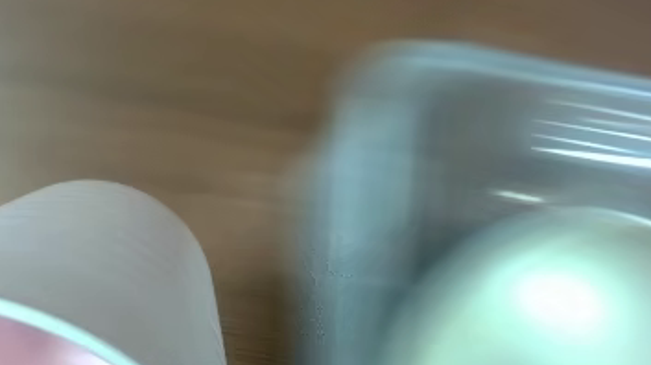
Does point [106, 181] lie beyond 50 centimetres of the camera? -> no
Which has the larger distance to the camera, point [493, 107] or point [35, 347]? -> point [493, 107]
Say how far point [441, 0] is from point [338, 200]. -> roughly 13.8 centimetres
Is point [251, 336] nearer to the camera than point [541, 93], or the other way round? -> point [251, 336]
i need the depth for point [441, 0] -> roughly 37.7 centimetres
